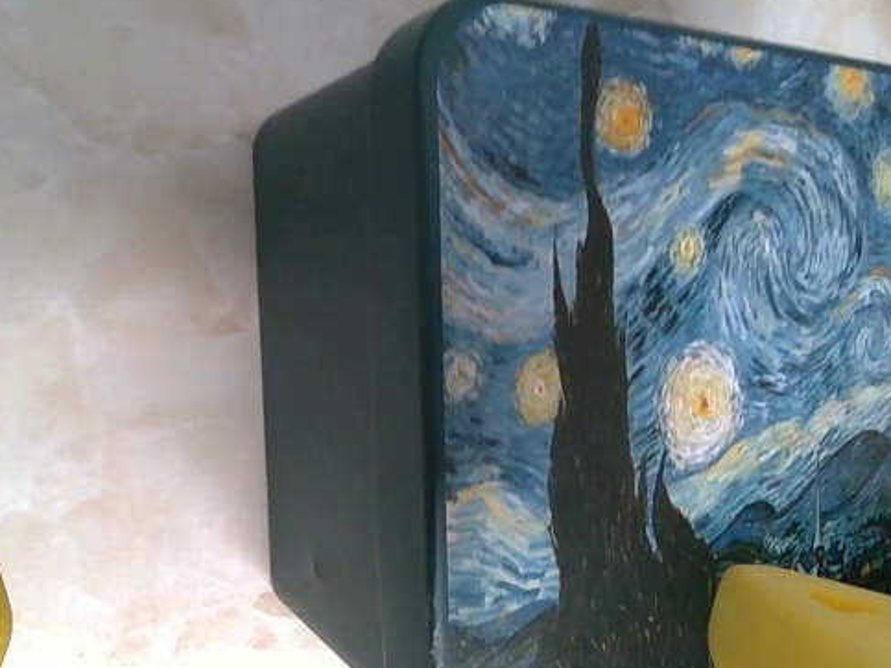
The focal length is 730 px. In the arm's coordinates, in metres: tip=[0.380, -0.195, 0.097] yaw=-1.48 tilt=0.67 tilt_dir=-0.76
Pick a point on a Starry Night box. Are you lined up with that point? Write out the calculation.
Starry Night box: pixel (611, 279)
Spot straight below the gripper: (176, 472)
Error right in the picture ≈ 0.050 m
Error up in the picture ≈ 0.042 m
Picture right, in the arm's axes = (cos(yaw), sin(yaw)) = (cos(-1.48), sin(-1.48)) = (0.091, -0.996)
Picture up, in the arm's axes = (-sin(yaw), cos(yaw)) = (0.996, 0.091)
Move = error right × picture right + error up × picture up = 0.050 × (0.091, -0.996) + 0.042 × (0.996, 0.091) = (0.046, -0.046) m
Goal = tip + move = (0.380, -0.195) + (0.046, -0.046) = (0.426, -0.241) m
Length of the move = √(0.046² + (-0.046)²) = 0.065 m
Lined up (within 0.02 m)? 0.065 ≥ 0.02, so no
